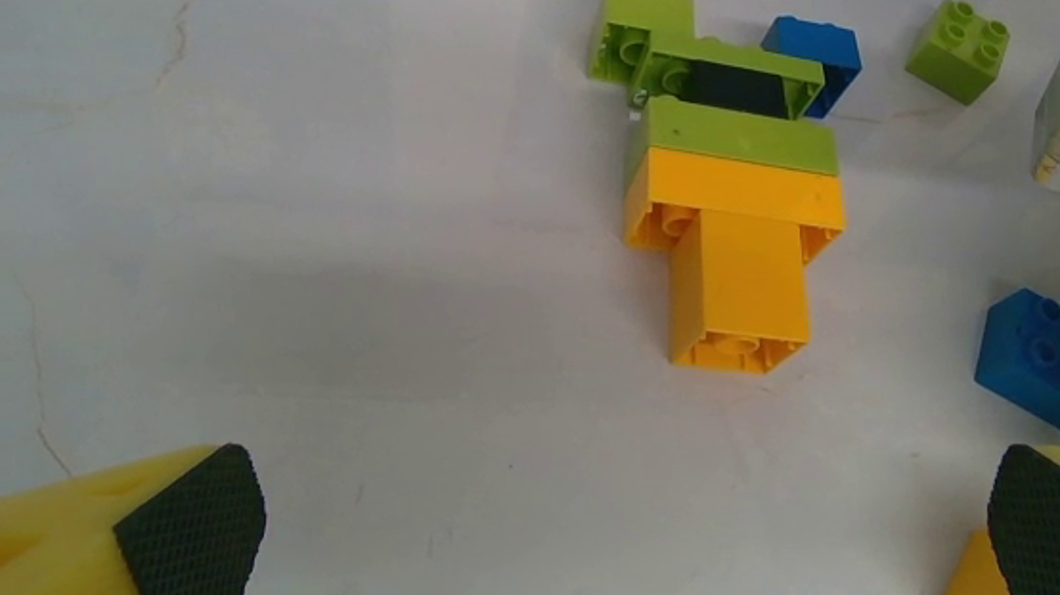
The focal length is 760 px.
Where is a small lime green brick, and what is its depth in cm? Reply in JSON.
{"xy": [959, 50], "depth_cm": 30.5}
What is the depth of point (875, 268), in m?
0.26
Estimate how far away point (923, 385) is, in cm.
24.5
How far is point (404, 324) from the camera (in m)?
0.22
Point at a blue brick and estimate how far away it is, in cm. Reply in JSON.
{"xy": [1053, 362], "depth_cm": 23.8}
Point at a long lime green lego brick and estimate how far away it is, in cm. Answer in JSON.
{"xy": [800, 146], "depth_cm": 24.0}
